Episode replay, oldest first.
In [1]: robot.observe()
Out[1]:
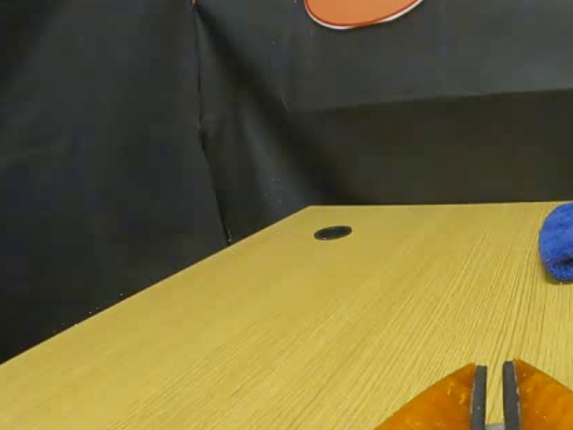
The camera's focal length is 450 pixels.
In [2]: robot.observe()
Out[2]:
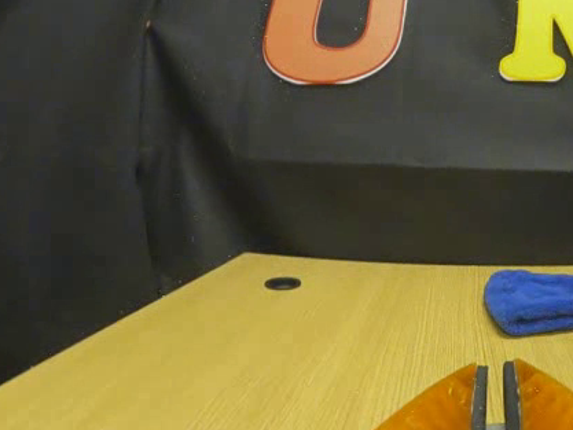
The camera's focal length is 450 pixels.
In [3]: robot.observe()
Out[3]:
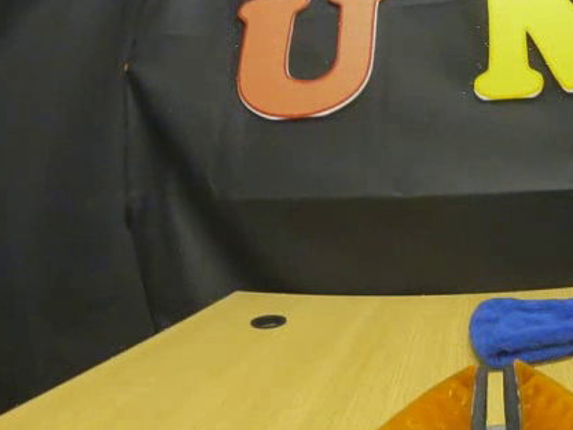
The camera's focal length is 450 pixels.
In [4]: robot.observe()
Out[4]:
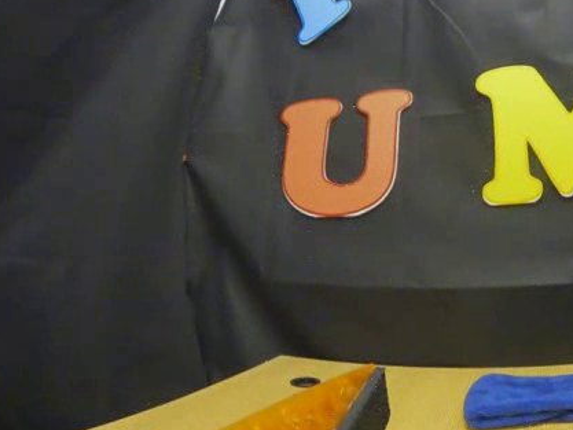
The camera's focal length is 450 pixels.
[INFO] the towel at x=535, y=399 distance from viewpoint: 17.0 in
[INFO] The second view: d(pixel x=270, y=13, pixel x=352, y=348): 26.2 in
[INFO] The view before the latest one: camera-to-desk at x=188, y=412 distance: 14.7 in
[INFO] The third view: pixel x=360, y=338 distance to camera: 20.2 in
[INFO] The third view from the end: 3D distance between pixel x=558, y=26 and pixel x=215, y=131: 24.9 in
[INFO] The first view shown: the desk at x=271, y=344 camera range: 13.4 in
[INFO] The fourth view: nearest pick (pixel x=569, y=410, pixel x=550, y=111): Pixel x=569, y=410
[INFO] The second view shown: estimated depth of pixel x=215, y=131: 32.0 in
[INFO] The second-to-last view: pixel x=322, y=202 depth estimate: 27.7 in
